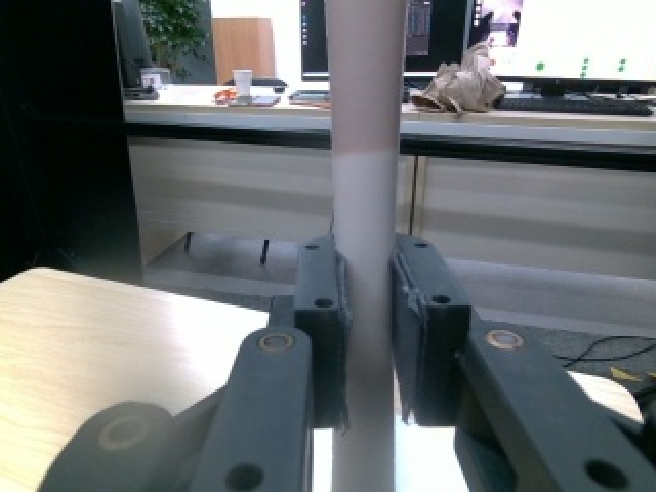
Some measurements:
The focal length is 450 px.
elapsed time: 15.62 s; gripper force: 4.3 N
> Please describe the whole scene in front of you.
Two jaws are on either side of a pale upright cylinder, above a light wood-coloured tabletop. Behind it is an office desk with monitors, a keyboard, a cup and a crumpled beige bag or cloth. A green plant is visible at the upper left.
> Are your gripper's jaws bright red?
No, the jaws are dark grey.
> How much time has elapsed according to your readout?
15.62 s
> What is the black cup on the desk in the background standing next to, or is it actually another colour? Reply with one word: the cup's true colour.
White
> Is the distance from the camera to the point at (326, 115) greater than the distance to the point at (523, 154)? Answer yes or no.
Yes
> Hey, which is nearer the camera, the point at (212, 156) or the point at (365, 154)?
point at (365, 154)
